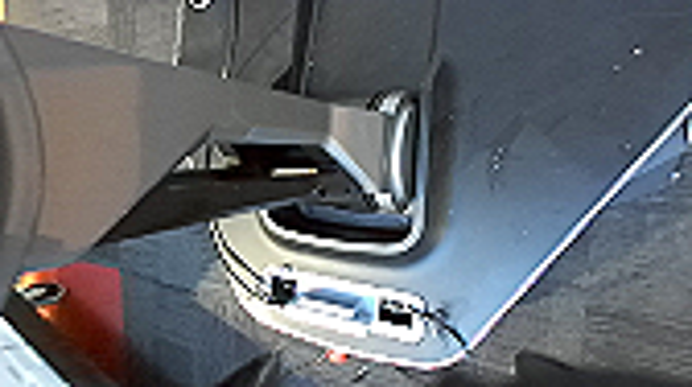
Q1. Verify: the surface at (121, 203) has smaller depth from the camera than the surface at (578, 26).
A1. Yes

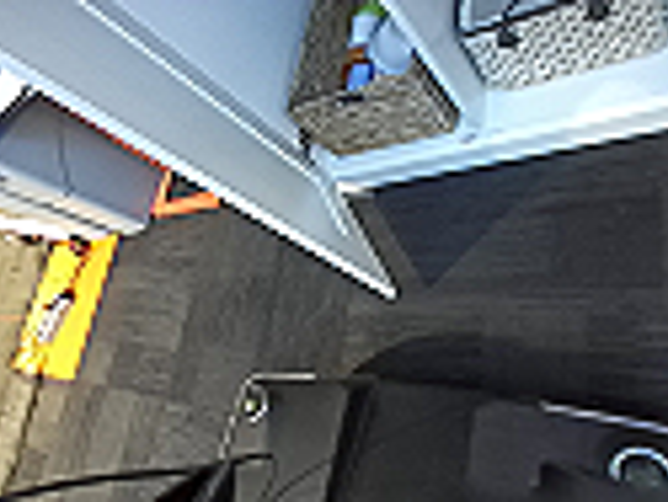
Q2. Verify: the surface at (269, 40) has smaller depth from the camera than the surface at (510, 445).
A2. No

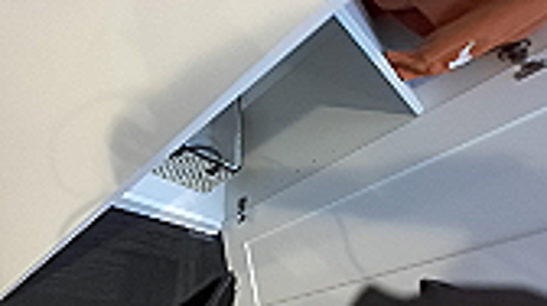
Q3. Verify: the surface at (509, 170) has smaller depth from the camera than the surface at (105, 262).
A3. Yes

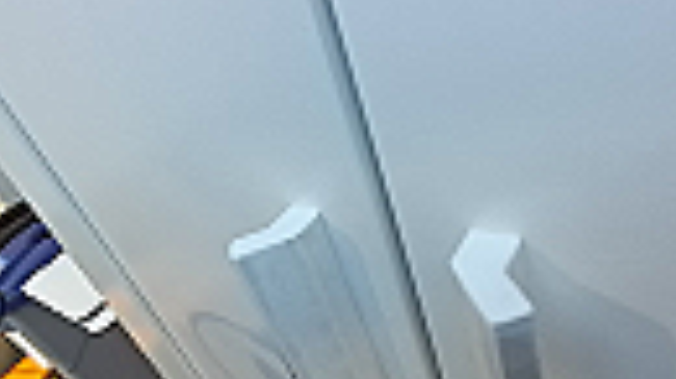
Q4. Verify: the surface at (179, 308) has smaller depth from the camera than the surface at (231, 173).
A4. No

